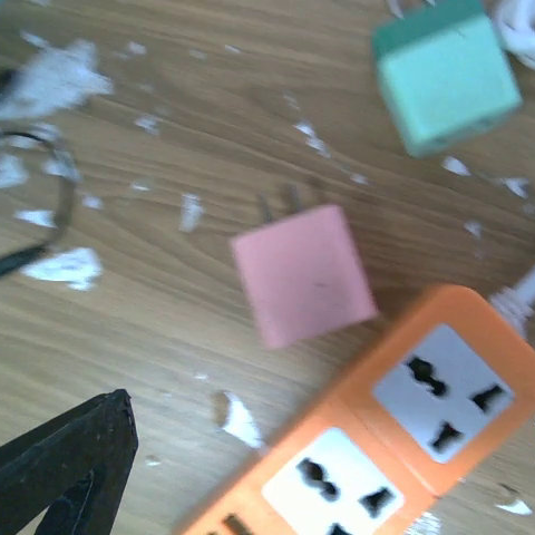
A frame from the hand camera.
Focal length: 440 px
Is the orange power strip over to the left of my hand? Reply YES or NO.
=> NO
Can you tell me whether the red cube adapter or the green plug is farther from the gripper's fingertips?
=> green plug
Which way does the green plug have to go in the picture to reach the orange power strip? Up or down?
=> down
